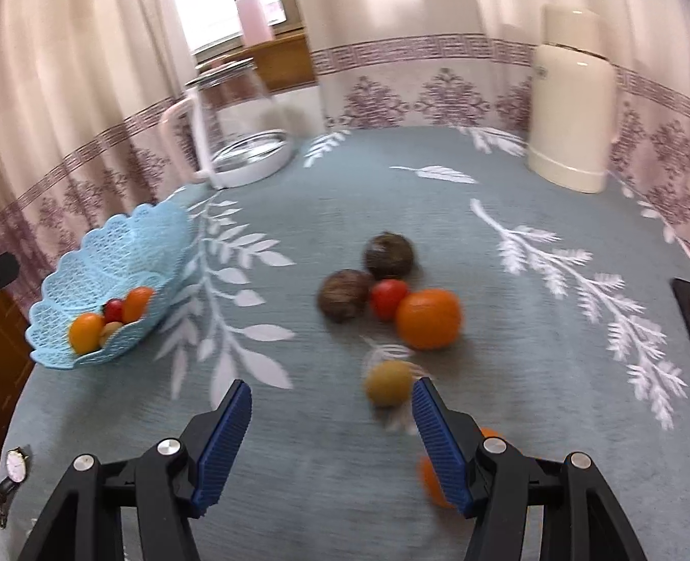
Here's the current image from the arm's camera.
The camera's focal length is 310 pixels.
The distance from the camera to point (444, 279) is 23.2 cm.
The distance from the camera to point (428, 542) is 10.3 cm.
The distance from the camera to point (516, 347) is 17.7 cm.
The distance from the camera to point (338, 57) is 46.0 cm.
